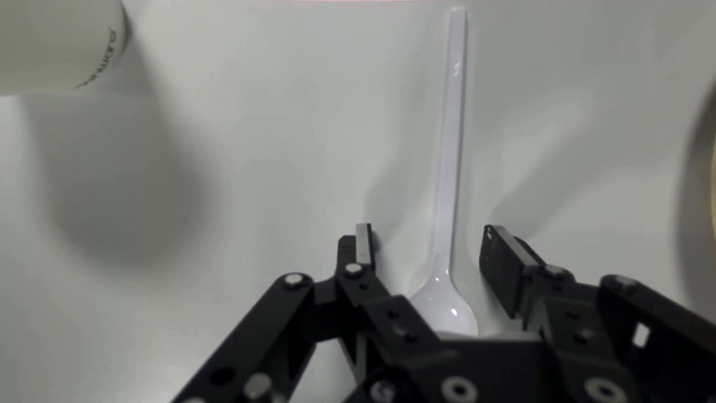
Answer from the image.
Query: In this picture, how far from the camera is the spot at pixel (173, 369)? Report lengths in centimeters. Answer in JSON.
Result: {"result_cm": 19.1}
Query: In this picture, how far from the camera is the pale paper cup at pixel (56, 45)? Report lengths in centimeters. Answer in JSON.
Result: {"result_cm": 12.0}
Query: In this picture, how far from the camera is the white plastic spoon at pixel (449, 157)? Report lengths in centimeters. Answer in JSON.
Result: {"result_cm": 15.7}
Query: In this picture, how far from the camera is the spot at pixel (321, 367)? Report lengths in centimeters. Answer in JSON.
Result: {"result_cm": 18.6}
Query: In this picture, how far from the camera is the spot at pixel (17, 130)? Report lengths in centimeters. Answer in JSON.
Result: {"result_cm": 16.6}
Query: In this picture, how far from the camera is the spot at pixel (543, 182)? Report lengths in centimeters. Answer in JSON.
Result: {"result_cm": 15.8}
